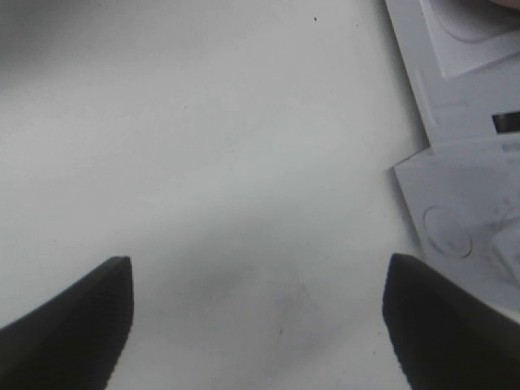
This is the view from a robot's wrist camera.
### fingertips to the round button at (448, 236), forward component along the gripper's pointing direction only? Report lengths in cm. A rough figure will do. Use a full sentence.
The forward distance from the fingertips along the approach axis to the round button at (448, 236) is 12 cm.

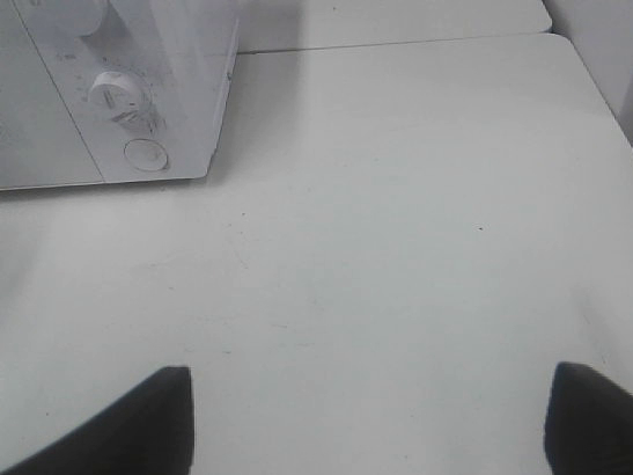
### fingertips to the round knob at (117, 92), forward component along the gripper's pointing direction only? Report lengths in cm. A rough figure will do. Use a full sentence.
The forward distance from the fingertips along the approach axis to the round knob at (117, 92) is 36 cm.

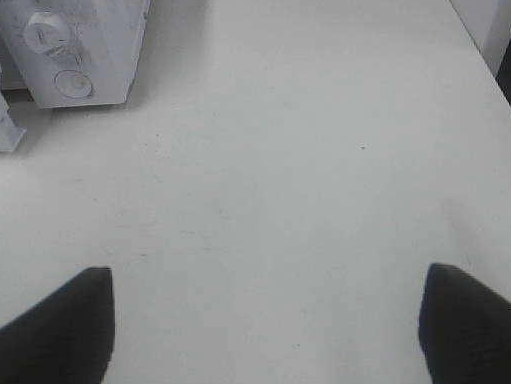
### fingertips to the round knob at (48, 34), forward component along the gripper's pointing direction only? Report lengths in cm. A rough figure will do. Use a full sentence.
The forward distance from the fingertips along the approach axis to the round knob at (48, 34) is 36 cm.

